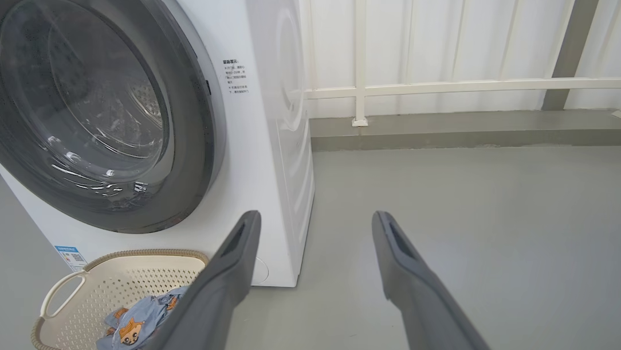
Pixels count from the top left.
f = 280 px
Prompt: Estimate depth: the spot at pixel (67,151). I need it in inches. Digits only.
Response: 20.4

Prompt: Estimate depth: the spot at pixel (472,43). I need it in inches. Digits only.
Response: 42.7

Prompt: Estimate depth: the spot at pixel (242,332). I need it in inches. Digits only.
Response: 22.2

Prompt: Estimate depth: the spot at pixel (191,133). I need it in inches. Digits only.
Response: 15.6

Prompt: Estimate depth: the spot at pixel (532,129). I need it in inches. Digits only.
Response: 42.8

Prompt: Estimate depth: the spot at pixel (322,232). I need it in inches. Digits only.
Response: 31.3

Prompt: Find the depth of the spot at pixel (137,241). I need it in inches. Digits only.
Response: 23.5

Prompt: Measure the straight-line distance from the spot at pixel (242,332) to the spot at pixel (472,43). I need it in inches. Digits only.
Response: 48.3

